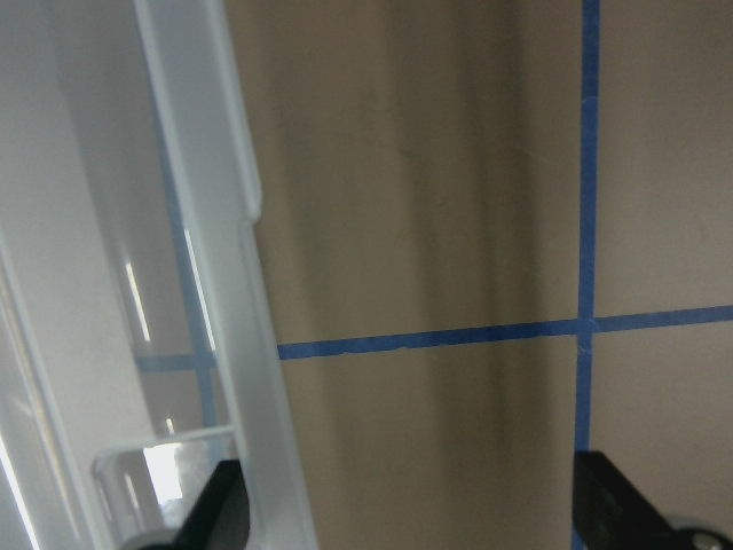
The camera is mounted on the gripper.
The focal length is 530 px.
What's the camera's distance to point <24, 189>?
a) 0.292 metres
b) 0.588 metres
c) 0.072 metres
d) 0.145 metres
a
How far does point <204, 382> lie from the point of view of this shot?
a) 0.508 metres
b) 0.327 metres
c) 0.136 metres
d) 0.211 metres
b
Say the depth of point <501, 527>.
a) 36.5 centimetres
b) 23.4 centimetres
a
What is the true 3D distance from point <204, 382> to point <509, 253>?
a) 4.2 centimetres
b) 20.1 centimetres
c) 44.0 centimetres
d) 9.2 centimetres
b
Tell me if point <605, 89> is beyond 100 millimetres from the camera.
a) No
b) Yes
b
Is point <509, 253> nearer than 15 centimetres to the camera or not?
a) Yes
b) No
b
